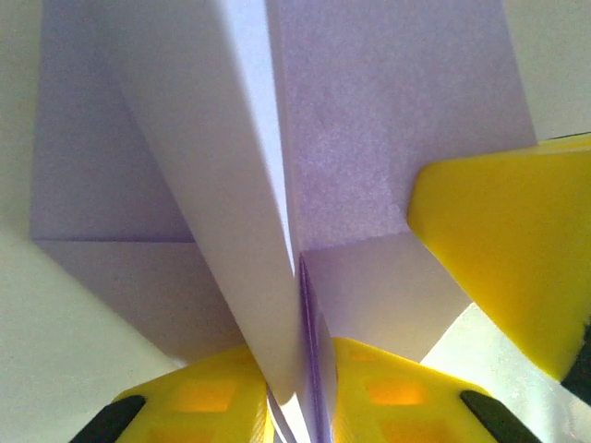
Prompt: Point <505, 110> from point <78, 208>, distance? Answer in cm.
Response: 13.1 centimeters

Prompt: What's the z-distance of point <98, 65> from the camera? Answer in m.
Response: 0.069 meters

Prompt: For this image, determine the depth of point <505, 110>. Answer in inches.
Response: 4.9 inches

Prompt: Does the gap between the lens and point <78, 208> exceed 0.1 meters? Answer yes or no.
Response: no

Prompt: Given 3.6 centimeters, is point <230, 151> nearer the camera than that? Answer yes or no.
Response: no

